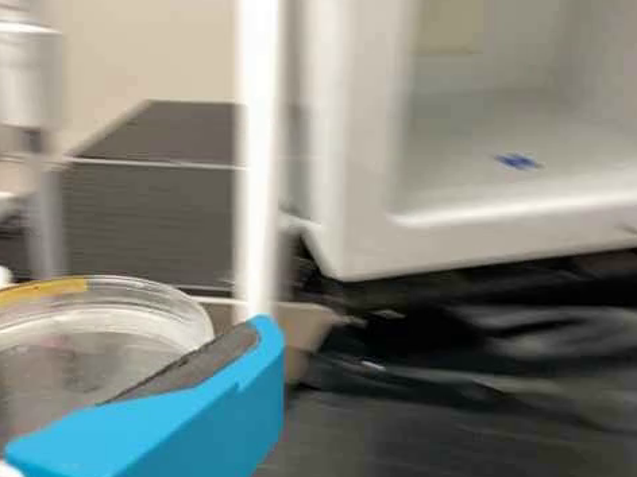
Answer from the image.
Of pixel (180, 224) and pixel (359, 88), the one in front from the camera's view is pixel (359, 88).
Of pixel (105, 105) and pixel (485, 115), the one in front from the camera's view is pixel (485, 115).
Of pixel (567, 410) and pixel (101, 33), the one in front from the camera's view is pixel (567, 410).
